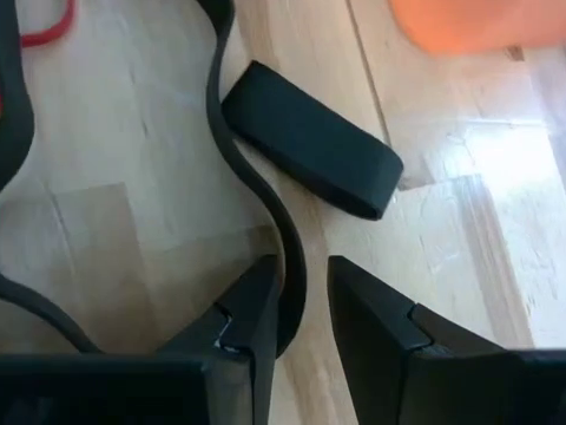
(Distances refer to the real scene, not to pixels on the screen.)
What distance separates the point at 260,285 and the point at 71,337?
0.05m

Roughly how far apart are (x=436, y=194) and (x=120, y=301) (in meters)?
0.11

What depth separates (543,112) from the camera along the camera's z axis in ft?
0.56

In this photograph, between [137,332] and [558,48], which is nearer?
[137,332]

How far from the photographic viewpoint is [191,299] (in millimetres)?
104

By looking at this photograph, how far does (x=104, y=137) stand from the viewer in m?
0.10

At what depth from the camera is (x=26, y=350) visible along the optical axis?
0.09 meters

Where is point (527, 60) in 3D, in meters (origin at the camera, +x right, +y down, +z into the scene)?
(0.110, -0.068, 0.172)

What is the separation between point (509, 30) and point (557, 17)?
0.049ft

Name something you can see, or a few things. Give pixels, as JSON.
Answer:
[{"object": "long black band", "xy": [264, 190]}]

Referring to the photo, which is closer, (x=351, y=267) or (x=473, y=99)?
(x=351, y=267)

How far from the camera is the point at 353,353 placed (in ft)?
0.28

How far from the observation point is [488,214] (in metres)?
0.15

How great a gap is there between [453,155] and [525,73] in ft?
0.20

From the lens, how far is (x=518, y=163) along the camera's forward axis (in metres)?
0.16

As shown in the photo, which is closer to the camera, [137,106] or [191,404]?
[191,404]

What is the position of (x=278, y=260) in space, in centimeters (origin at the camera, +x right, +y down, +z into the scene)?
(-0.1, 1.3, 10.4)

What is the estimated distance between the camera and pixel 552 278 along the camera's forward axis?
15.7 centimetres
